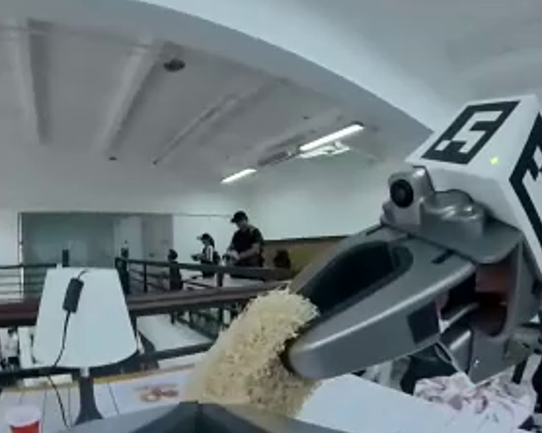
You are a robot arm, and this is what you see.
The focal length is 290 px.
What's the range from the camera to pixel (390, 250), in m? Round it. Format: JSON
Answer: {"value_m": 0.2}
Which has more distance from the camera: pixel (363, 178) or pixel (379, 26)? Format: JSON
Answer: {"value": "pixel (363, 178)"}
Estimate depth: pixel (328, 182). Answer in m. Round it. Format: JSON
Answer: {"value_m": 5.9}
